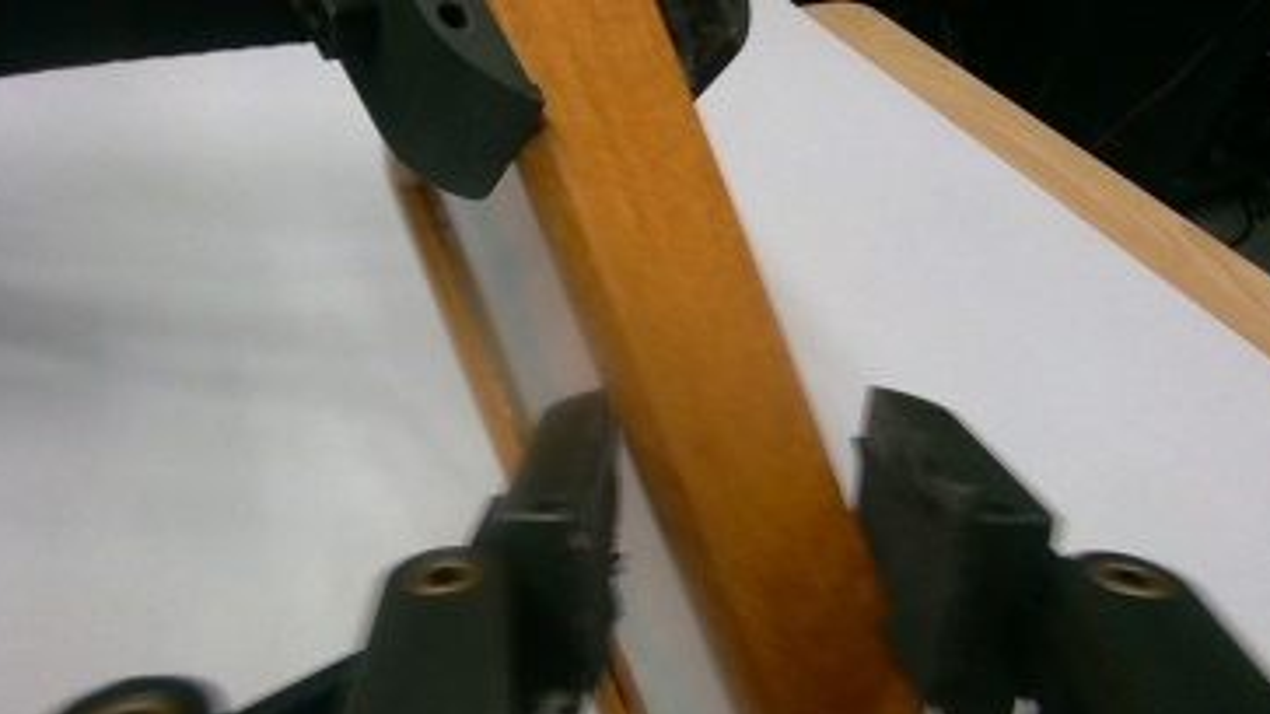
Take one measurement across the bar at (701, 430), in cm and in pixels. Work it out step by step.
Actual size ≈ 2.1 cm
Endpoints: (638, 455), (801, 392)
Size in pixels = √((801 − 638)² + (455 − 392)²) = 175 px
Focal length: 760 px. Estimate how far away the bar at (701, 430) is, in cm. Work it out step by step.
Distance from the camera = focal length × actual size ÷ size in pixels = 760 × 2.1 ÷ 175 = 9.1 cm
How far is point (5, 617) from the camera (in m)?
0.210
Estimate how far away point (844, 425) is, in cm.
27.8
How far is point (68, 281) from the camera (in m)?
0.302
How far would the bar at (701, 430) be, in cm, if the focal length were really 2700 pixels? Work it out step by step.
Distance from the camera = focal length × actual size ÷ size in pixels = 2700 × 2.1 ÷ 175 = 32.4 cm
